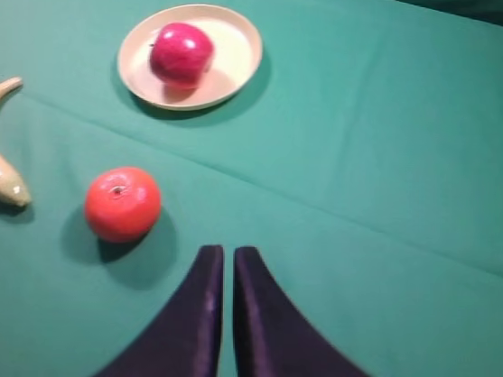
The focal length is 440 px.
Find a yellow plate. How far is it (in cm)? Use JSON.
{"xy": [230, 70], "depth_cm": 57.7}
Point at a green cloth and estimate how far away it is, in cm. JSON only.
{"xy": [370, 143], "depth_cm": 50.7}
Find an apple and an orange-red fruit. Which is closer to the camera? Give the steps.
Apple: pixel (181, 52), depth ≈ 50.3 cm
Orange-red fruit: pixel (122, 204), depth ≈ 41.7 cm
Compare the depths: 41.7 < 50.3
Answer: orange-red fruit
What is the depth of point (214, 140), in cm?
52.3
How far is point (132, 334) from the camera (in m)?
0.411
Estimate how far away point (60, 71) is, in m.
0.601
